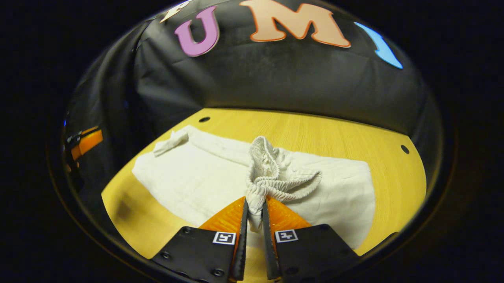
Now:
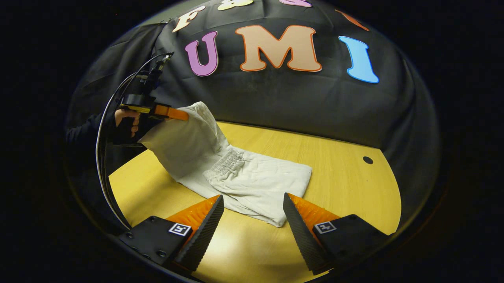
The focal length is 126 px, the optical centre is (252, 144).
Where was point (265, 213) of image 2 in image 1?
out of view
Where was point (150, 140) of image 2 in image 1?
moved
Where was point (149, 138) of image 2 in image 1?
moved
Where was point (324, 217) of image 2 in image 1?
on the gripper
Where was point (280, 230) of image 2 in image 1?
out of view
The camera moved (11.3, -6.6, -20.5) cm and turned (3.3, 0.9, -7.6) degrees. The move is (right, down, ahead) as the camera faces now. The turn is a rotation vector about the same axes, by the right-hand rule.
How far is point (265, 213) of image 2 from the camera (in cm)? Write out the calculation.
Same point in image 1: out of view, so can't triangulate
Depth ≈ 22.2 cm
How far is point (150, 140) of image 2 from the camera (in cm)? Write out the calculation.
Same point in image 1: it moved, so can't triangulate
Depth ≈ 23.2 cm
